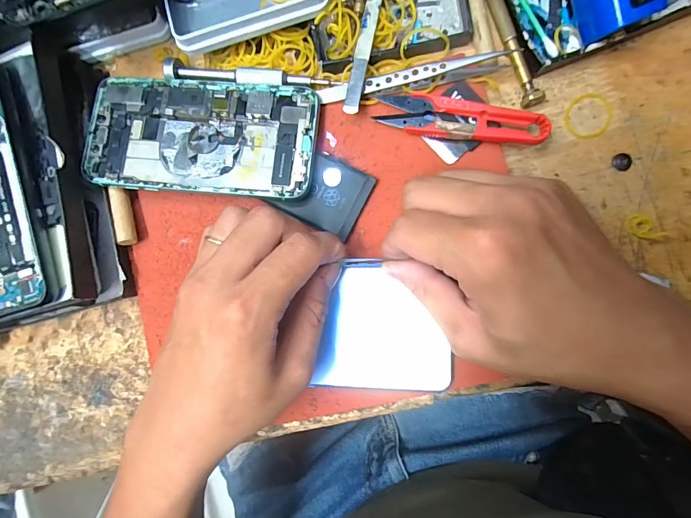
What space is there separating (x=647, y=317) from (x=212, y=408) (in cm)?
19.3

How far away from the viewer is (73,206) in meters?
0.225

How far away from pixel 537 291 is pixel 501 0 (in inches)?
7.47

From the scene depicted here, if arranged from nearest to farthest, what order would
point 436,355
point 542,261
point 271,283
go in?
point 542,261
point 271,283
point 436,355

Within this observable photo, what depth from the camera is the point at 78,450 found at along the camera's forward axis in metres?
0.250

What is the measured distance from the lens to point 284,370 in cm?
18.7

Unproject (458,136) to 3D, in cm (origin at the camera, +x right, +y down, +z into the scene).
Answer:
(6.8, -7.4, 21.9)

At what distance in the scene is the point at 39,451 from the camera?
0.252 meters

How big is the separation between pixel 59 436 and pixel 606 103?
42.1 centimetres

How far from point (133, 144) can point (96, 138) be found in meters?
0.024

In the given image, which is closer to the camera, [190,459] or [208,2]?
[190,459]

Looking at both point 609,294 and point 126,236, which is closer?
point 609,294

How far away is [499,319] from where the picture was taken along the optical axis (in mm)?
150

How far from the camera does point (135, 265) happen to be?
0.248 m

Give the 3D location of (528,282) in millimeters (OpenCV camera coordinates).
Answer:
(71, 9, 140)

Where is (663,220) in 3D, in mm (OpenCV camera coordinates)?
(191, -23, 217)

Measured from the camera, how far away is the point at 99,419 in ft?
0.818

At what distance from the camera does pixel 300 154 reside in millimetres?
227

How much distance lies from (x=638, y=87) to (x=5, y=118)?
0.388 m

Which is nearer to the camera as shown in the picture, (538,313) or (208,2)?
(538,313)

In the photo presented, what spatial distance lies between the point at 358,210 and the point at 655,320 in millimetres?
154

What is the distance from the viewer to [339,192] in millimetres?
230

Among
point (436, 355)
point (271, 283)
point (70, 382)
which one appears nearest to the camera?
point (271, 283)
